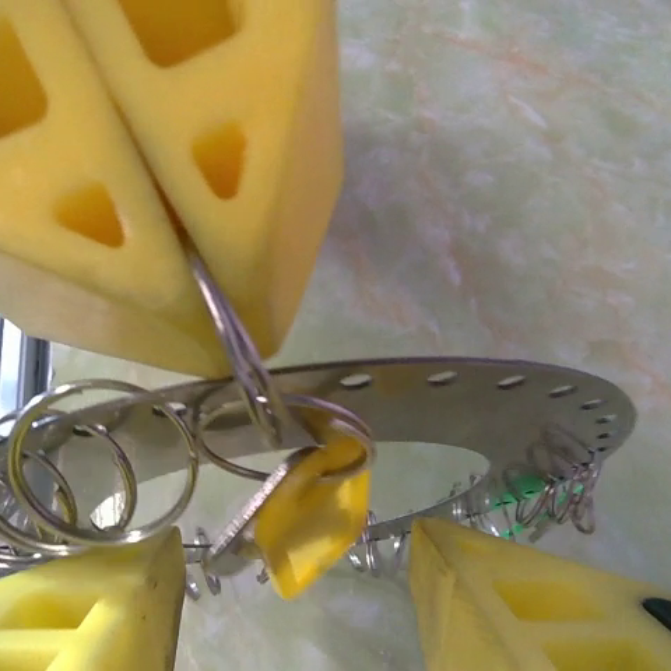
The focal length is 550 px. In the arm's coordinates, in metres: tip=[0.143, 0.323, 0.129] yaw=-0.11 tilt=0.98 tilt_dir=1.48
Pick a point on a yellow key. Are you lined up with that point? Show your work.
Yellow key: at (311, 510)
Where the gripper would land if lowered vertically: (296, 549)
Error right in the picture ≈ 0.004 m
Error up in the picture ≈ 0.004 m
Picture right, in the arm's axes = (cos(yaw), sin(yaw)) = (cos(-0.11), sin(-0.11)) = (0.994, -0.110)
Picture up, in the arm's axes = (-sin(yaw), cos(yaw)) = (0.110, 0.994)
Move = error right × picture right + error up × picture up = 0.004 × (0.994, -0.110) + 0.004 × (0.110, 0.994) = (0.004, 0.004) m
New position = tip + move = (0.143, 0.323) + (0.004, 0.004) = (0.147, 0.327) m
Distance to move = √(0.004² + 0.004²) = 0.006 m
Lined up (within 0.02 m)? 0.006 < 0.02, so yes
